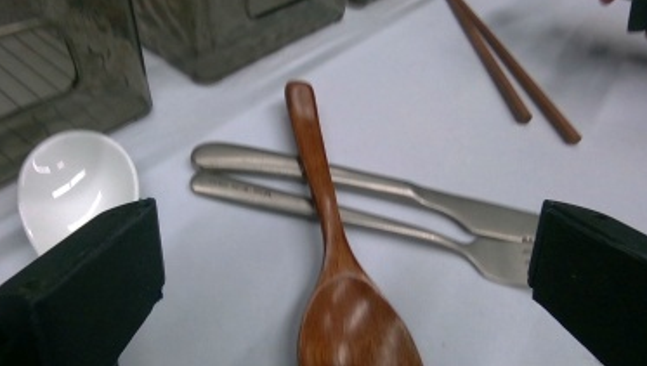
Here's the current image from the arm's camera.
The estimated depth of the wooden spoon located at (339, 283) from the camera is 14 centimetres.
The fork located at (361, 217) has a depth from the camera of 17 centimetres.
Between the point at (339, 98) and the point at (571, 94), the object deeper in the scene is the point at (571, 94).
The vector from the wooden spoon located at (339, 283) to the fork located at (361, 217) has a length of 4 centimetres.
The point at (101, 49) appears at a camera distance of 16 centimetres.
